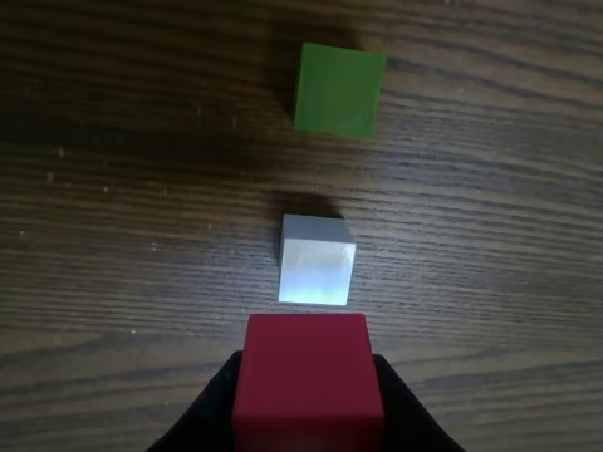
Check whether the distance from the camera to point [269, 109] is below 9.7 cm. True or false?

False

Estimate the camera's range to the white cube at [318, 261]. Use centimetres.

Roughly 14.7 cm from the viewpoint.

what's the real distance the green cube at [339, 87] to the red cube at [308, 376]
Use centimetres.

roughly 8.6 cm

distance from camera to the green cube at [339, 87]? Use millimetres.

The green cube at [339, 87] sits about 125 mm away.

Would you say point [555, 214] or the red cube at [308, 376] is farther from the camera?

I'd go with point [555, 214].

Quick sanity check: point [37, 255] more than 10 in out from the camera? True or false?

False

